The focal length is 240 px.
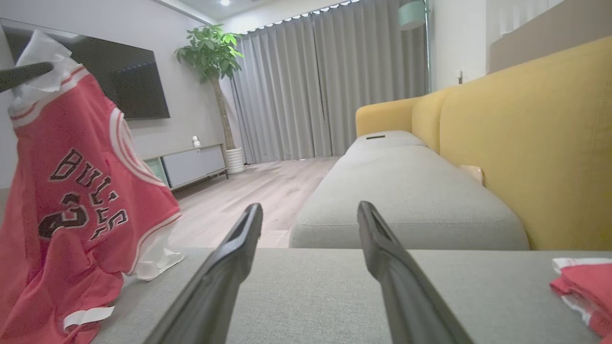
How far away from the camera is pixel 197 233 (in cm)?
154.9

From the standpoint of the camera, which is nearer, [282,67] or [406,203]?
[406,203]

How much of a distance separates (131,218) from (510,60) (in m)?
1.674

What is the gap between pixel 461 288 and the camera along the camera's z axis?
270 millimetres

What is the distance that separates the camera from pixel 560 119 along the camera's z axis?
418 mm

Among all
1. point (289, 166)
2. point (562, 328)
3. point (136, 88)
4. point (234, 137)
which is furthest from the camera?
point (234, 137)

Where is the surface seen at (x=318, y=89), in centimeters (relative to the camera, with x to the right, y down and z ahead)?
(18.4, -157.7, 363.8)

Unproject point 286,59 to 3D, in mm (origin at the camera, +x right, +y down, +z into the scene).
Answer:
(-312, -2053, 3624)

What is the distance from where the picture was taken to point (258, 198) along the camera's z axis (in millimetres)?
2139

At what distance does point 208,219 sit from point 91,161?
1.552 metres

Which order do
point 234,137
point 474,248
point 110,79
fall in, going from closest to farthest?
1. point 474,248
2. point 110,79
3. point 234,137

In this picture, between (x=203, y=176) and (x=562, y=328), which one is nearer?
(x=562, y=328)

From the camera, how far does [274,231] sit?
54.93 inches

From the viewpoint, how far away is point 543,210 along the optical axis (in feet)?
1.551

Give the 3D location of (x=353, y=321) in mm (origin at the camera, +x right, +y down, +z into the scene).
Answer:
(49, 136, 243)

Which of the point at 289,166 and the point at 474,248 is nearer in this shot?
the point at 474,248

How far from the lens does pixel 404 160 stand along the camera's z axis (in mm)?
1010

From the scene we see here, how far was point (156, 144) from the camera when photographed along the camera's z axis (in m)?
2.624

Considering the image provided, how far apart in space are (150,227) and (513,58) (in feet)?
5.346

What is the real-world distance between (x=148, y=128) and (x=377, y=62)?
10.014 ft

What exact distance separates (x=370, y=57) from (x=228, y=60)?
6.424 feet

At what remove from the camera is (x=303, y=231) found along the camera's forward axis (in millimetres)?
625

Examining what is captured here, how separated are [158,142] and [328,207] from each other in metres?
2.725
